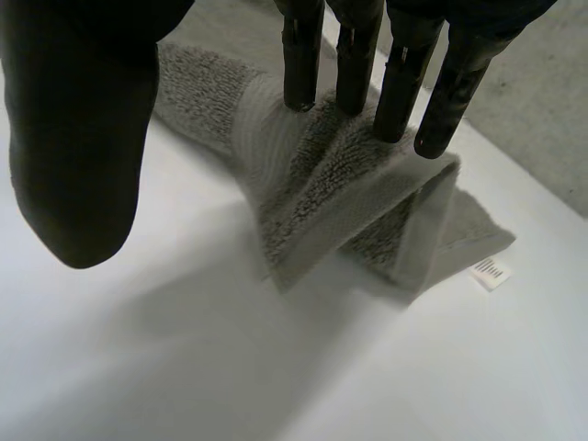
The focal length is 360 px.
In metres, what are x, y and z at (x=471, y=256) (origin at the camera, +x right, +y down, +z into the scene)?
(0.143, 0.031, 0.285)

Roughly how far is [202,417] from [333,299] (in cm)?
8.7

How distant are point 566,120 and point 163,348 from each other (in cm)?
63.7

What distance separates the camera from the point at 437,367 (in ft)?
0.637

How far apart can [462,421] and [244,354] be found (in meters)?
0.118

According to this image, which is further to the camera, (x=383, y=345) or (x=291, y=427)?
(x=383, y=345)

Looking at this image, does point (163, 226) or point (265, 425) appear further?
point (163, 226)

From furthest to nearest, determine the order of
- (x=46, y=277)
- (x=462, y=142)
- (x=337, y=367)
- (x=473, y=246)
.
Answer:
1. (x=462, y=142)
2. (x=473, y=246)
3. (x=337, y=367)
4. (x=46, y=277)

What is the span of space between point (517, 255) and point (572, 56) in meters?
0.376

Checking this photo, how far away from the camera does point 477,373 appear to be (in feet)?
0.673

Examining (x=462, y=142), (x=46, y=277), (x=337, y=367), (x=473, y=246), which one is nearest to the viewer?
(x=46, y=277)

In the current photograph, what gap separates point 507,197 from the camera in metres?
0.445

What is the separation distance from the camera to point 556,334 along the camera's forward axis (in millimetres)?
271

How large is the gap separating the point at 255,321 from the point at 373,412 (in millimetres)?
68

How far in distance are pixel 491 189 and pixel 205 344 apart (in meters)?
0.413

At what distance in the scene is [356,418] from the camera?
0.517ft

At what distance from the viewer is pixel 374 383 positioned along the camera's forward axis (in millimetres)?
172

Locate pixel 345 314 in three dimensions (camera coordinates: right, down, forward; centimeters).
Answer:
(2.9, 5.1, 18.8)

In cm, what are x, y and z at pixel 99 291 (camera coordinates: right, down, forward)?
(-7.6, 3.0, 14.3)

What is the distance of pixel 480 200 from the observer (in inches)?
15.49

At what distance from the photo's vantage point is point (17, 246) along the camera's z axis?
140mm

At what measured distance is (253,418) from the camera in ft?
0.455
